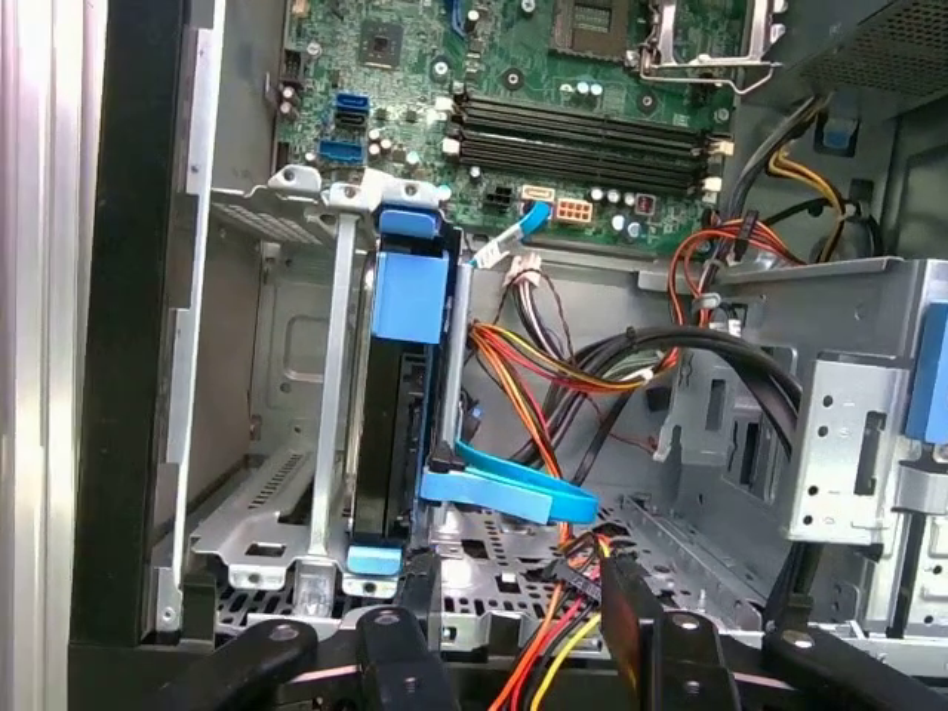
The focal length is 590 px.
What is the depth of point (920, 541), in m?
0.202
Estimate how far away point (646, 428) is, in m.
0.359
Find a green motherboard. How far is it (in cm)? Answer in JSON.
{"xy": [442, 70], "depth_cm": 31.2}
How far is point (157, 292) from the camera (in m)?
0.158
